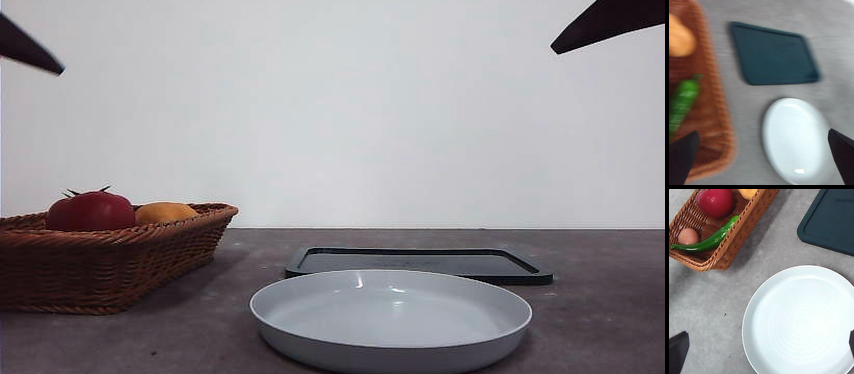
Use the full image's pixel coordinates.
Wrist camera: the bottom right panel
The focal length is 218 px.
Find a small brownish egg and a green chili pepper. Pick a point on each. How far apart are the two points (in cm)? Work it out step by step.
Small brownish egg: at (688, 236), depth ≈ 47.7 cm
Green chili pepper: at (709, 241), depth ≈ 45.3 cm
Difference in the image plane ≈ 5.5 cm
Depth difference = 47.7 - 45.3 = 2.4 cm
Total distance = √(difference in the image plane² + depth difference²) = √(5.5² + 2.4²) = 6.0 cm
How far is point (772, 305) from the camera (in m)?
0.36
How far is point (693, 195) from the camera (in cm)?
50.3
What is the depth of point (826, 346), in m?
0.30
